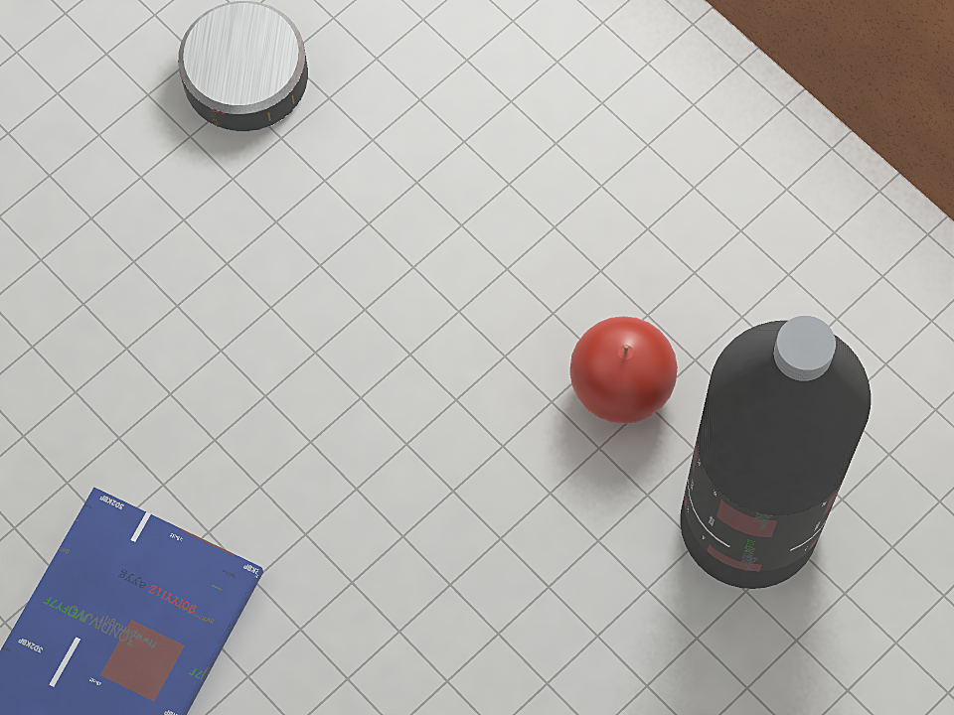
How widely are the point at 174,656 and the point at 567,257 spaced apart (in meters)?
0.37

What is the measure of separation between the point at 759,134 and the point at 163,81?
40.6 cm

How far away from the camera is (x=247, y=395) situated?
155.7cm

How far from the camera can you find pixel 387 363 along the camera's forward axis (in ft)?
5.13

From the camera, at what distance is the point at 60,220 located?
160.3 cm

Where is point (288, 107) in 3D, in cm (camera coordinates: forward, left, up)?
(161.6, 12.6, 16.8)

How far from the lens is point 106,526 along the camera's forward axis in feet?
4.97

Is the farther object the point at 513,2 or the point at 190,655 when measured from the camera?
the point at 513,2

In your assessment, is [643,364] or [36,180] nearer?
[643,364]

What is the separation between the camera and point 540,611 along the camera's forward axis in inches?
59.19

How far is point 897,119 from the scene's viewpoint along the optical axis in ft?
5.73

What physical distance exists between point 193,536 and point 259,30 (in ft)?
1.14

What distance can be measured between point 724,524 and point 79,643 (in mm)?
406

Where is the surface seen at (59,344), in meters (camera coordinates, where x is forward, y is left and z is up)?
(1.572, 0.273, 0.009)

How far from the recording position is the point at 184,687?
1477mm

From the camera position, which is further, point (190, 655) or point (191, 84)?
point (191, 84)

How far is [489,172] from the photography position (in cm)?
161.2
